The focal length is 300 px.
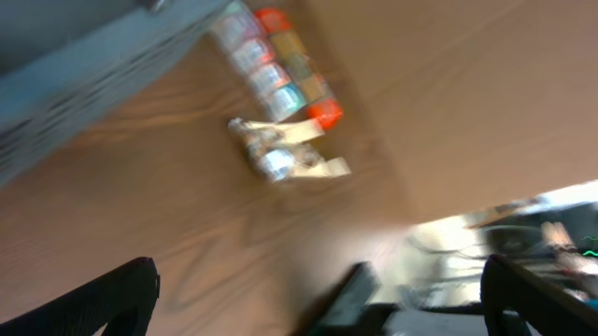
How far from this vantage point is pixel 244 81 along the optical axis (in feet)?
1.972

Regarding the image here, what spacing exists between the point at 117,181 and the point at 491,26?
779mm

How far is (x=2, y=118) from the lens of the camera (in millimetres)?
112

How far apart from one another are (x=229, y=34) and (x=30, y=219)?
1.369 ft

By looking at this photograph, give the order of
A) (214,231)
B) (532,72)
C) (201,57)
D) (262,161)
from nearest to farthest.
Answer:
1. (214,231)
2. (262,161)
3. (201,57)
4. (532,72)

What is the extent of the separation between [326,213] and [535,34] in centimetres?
56.9

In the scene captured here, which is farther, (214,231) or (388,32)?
(388,32)

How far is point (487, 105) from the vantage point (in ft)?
2.331

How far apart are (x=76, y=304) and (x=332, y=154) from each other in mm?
662

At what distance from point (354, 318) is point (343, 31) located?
73.8cm

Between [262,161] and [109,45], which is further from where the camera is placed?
[262,161]

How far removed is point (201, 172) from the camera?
0.468 m

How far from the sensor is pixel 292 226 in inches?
21.85

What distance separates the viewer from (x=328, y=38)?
89.8 cm

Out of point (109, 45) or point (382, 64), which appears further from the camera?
point (382, 64)

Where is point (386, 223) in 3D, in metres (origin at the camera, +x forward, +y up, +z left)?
(0.766, -0.140, -0.215)

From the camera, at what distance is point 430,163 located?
837 millimetres

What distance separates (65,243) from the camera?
327mm

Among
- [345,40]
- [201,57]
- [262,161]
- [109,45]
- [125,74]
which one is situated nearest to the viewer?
[109,45]

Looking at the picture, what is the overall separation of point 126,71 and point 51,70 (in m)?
0.133

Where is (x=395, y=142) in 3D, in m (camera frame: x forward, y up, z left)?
(0.877, 0.075, -0.273)

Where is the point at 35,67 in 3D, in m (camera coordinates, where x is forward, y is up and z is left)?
(0.123, 0.041, 0.108)

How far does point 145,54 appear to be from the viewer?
240 millimetres
